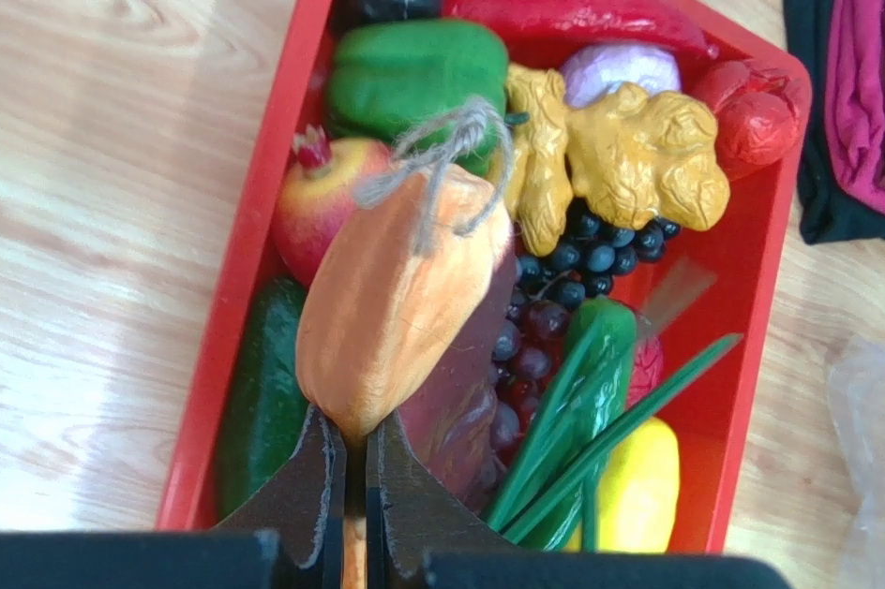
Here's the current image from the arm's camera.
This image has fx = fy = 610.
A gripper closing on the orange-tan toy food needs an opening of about 0.031 metres.
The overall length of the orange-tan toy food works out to 0.055 metres.
